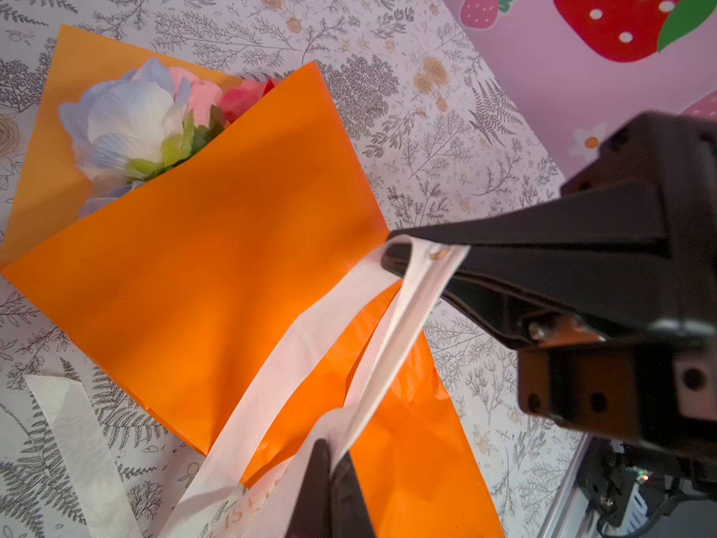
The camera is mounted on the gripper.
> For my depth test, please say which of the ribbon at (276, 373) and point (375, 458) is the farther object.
Point (375, 458)
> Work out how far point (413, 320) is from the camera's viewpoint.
About 9.6 cm
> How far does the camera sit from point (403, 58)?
About 44.7 cm
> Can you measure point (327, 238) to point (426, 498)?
About 22.2 cm
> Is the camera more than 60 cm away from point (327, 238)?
No
